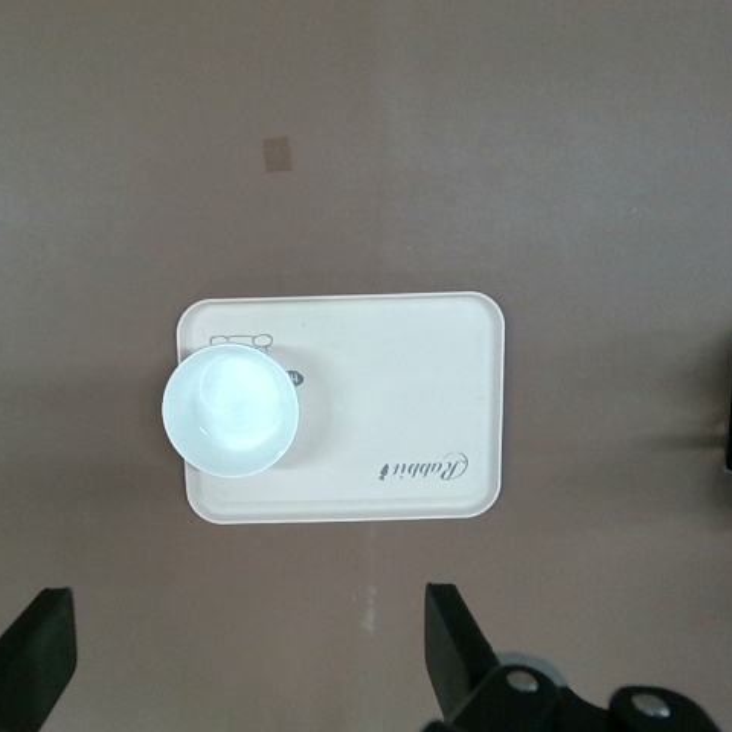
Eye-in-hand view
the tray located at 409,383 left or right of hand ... Right
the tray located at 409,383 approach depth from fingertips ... 405 mm
